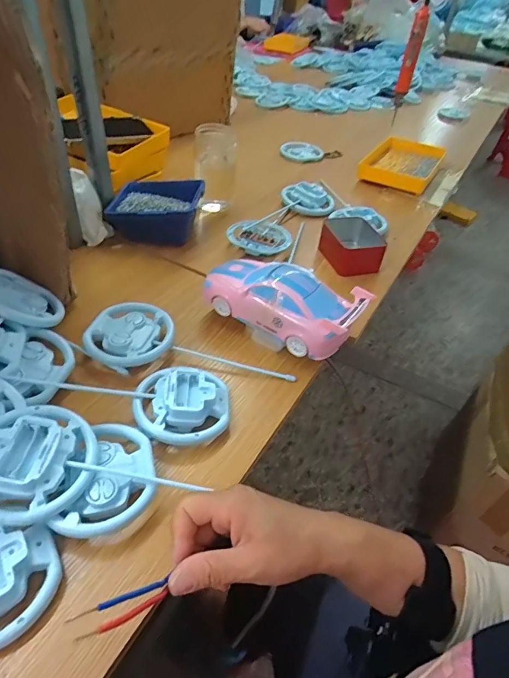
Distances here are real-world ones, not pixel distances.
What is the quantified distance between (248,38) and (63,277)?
1503 millimetres

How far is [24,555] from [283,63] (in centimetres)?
162.9

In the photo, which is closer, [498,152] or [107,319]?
[107,319]

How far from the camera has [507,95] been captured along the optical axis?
0.91 metres

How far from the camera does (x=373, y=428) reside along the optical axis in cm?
135.4

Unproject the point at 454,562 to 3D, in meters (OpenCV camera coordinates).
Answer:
(0.156, 0.174, 0.339)

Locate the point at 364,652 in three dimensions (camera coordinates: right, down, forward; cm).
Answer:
(8.3, 23.7, 32.9)

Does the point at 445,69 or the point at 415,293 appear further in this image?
the point at 415,293

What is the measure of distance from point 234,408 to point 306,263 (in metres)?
0.39

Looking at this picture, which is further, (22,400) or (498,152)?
(498,152)

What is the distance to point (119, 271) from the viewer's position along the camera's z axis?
66.5 centimetres

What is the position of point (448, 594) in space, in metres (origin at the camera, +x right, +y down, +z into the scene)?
(0.140, 0.185, 0.316)

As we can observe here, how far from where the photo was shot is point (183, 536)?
0.29 meters

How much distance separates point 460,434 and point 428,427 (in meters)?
0.09

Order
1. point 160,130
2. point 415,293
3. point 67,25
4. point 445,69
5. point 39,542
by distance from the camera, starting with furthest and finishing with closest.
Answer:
point 415,293
point 445,69
point 160,130
point 67,25
point 39,542

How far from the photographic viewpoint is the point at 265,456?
1270 mm

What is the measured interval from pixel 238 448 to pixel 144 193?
478 millimetres

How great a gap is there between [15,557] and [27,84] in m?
0.41

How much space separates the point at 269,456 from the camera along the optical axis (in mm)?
1271

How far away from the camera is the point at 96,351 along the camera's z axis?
495mm

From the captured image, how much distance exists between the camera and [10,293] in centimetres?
49.2

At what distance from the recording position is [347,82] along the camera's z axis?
126.8 cm

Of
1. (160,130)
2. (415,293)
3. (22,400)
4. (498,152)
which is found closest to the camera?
(22,400)
